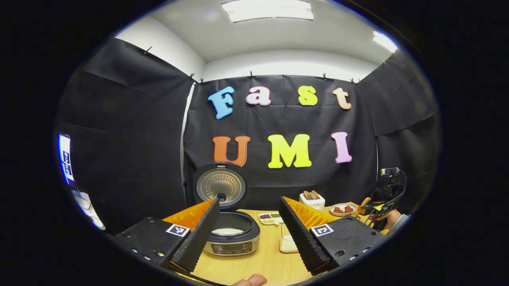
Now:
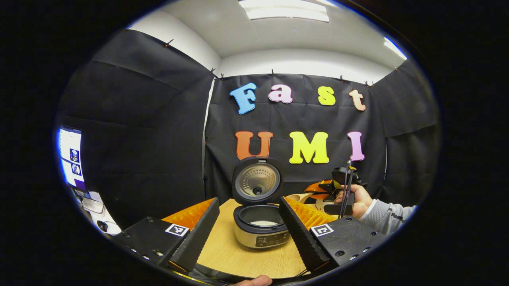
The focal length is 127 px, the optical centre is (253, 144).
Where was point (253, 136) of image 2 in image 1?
[230, 141]
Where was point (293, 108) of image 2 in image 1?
[271, 110]
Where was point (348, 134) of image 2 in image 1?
[332, 135]
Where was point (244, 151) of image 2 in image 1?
[221, 157]
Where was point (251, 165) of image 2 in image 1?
[211, 171]
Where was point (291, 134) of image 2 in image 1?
[269, 137]
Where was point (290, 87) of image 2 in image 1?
[268, 88]
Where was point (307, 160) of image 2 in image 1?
[288, 164]
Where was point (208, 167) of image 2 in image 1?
[187, 172]
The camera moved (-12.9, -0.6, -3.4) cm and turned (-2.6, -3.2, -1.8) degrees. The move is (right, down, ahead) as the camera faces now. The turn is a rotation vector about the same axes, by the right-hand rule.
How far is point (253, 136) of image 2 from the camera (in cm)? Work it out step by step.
In image 1: (230, 141)
Lens distortion: small
Corrected for the turn = (230, 141) rotated by (2.6, 3.2, 1.8) degrees = (237, 135)
Shift in x = 237 - 253 = -16 px
Pixels from centre = 237 - 253 = -16 px
Depth = (focal length * move right - pixels from centre * move ahead) / shift = (127 * (-12.9) - (-16) * (-3.4)) / (-16) = (-1638.3 - 54.4) / (-16) = -1692.7 / (-16) = 105.8 cm
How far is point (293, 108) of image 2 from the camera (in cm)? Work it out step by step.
In image 1: (271, 110)
Lens distortion: too large to triangulate
Depth by eye ≈ 102.4 cm
